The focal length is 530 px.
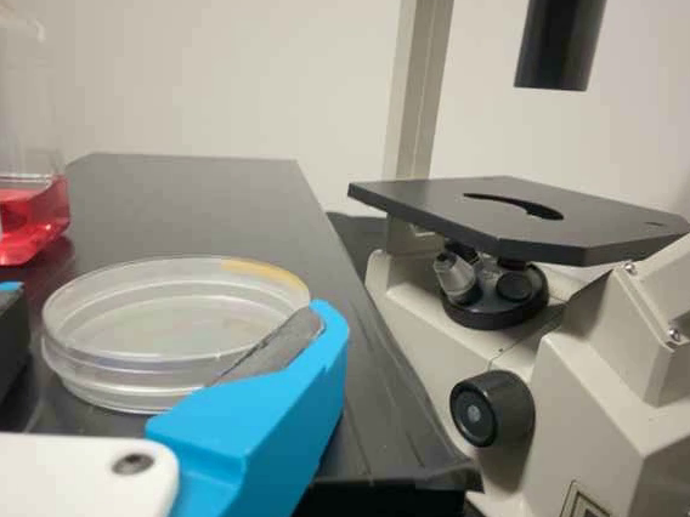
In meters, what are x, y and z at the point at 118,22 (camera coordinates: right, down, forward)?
(-0.396, -0.413, 0.932)

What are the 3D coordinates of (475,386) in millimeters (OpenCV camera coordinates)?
(79, 77, 321)

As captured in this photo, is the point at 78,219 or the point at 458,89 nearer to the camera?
the point at 78,219

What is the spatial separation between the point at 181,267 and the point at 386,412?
10.3 centimetres

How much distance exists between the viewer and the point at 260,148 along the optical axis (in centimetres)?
104.7

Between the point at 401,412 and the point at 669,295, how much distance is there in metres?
0.192

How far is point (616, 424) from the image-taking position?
0.914 ft

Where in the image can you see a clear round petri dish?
(171, 325)

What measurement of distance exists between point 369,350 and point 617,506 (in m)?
0.179

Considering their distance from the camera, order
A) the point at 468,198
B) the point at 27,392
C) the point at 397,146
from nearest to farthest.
the point at 27,392, the point at 468,198, the point at 397,146

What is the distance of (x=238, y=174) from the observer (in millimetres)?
551

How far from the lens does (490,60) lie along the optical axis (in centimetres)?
102.6

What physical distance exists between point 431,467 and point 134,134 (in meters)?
0.996

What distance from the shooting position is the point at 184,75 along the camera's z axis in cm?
98.0

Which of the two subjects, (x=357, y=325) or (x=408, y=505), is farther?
(x=357, y=325)

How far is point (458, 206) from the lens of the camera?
36.0 cm

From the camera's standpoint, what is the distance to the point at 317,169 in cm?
108.6

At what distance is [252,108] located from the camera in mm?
1020
